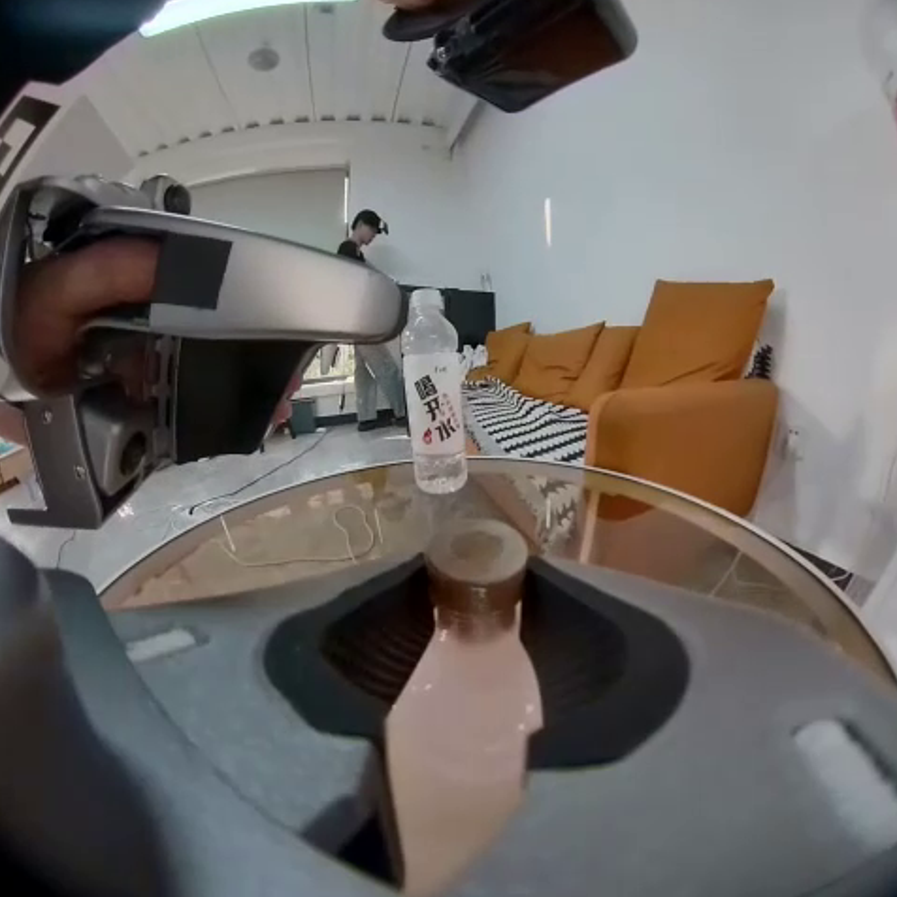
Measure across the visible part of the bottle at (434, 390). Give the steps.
True size ≈ 6.2 cm
Opposite edges: (405, 393), (460, 389)
Apparent size = √((460 - 405)² + (393 - 389)²) = 55 px
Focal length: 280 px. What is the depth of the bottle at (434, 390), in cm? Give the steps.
Depth = focal length · true size / apparent size = 280 · 6.2 / 55 = 31.6 cm
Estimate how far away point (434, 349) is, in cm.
30.5
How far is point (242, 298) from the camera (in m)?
0.066
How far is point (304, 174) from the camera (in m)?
2.138
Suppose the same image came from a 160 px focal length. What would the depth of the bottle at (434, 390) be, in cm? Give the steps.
Depth = focal length · true size / apparent size = 160 · 6.2 / 55 = 18.0 cm
